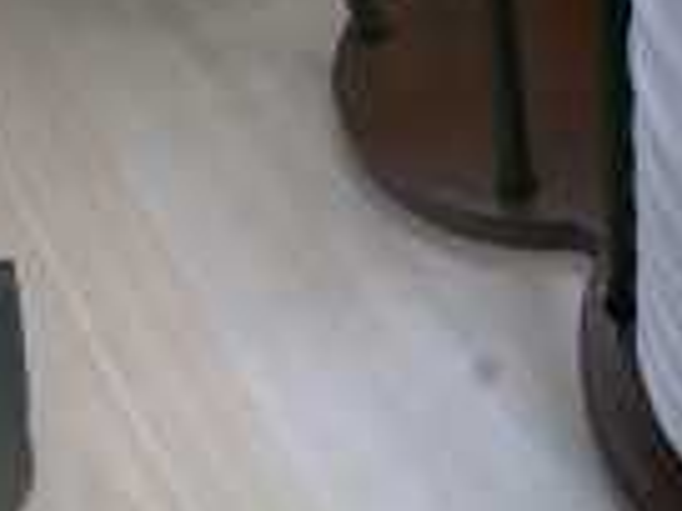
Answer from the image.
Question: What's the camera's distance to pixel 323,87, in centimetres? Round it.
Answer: The camera is 28 cm from pixel 323,87.

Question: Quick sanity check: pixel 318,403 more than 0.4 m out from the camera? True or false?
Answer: false

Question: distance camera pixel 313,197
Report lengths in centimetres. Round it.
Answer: Around 26 cm.

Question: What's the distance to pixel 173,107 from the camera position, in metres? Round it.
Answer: It's about 0.29 m away.

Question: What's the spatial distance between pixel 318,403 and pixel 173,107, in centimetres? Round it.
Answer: They're about 10 cm apart.

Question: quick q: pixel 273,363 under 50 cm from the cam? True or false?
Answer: true

